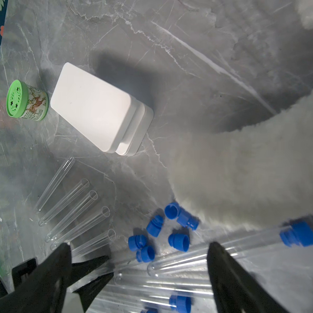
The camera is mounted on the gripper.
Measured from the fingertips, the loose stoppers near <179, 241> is 4.1 in away.
